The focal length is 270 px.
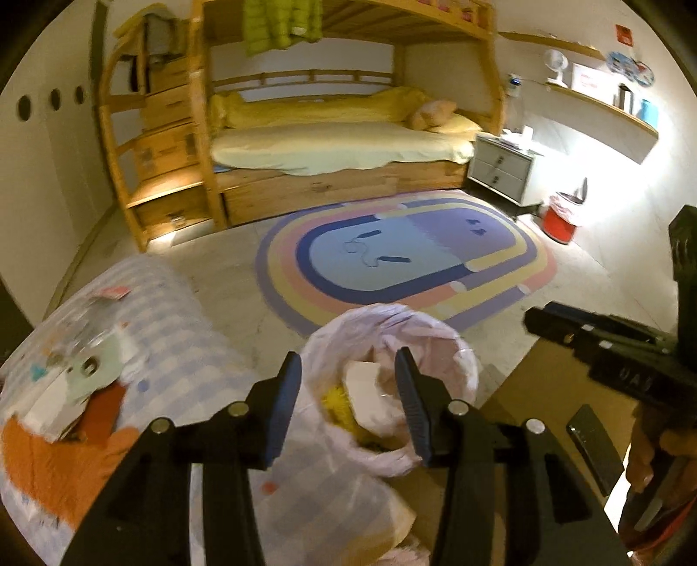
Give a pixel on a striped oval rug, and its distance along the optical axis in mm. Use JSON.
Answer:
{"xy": [404, 257], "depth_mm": 1034}

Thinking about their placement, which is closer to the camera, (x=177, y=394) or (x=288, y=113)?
(x=177, y=394)

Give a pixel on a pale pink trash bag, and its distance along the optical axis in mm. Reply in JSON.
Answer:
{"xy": [440, 344], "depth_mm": 425}

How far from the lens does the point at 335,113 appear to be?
184.1 cm

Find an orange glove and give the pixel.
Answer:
(48, 461)

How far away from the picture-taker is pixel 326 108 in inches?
73.19

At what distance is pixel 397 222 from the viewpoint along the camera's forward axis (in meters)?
1.237

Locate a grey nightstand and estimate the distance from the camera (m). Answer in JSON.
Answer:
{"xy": [500, 170], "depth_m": 1.285}

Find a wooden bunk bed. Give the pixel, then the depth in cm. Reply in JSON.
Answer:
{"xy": [339, 143], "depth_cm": 115.0}

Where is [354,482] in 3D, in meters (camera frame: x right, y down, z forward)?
(0.005, 0.134, 0.157)

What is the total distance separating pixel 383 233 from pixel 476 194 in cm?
92.2

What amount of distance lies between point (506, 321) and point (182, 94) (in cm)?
212.9

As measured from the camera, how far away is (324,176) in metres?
1.218

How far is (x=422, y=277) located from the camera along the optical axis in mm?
948

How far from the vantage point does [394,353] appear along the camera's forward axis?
1.596 feet

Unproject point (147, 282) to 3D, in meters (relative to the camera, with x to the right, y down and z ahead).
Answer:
(-0.266, -0.016, 0.285)

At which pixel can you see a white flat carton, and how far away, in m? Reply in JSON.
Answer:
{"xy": [363, 389], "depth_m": 0.477}

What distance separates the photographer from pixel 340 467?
0.551 ft

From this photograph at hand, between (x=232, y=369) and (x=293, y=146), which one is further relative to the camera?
(x=293, y=146)

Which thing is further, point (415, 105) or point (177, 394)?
point (415, 105)

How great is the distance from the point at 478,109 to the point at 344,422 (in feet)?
7.314

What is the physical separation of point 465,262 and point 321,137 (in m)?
0.923

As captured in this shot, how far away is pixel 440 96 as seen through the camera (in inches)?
71.77
